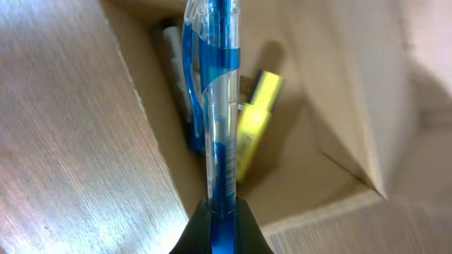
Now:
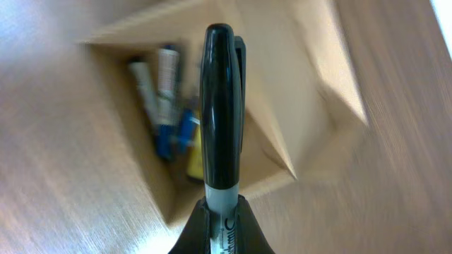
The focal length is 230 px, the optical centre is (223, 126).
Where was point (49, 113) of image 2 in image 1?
[65, 87]
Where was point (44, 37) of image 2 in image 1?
out of view
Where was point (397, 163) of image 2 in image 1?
out of view
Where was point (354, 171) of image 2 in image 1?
[434, 183]
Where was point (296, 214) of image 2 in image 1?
[352, 228]
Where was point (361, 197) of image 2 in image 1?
[439, 217]
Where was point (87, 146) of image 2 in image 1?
[108, 129]
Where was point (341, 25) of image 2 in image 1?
out of view
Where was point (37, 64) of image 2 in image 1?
[50, 26]
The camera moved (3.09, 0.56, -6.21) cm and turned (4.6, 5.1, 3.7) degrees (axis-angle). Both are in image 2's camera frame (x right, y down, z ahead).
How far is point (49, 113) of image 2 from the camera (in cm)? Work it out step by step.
Match in image 1: (65, 87)
Lens distortion: small
Without the rotation = (65, 87) rotated by (-4.6, -5.1, -3.7) degrees = (33, 115)
Parallax in x = 33 - 49 = -16 px
Pixels from centre = 33 - 223 = -190 px
Depth = (focal length * move right - pixels from centre * move ahead) / parallax = (230 * 3.09 - (-190) * (-6.21)) / (-16) = (710.7 - 1179.9) / (-16) = -469.2 / (-16) = 29.3 cm
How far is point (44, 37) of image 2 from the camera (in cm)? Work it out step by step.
Match in image 1: out of view, so can't triangulate
Depth: about 28.5 cm
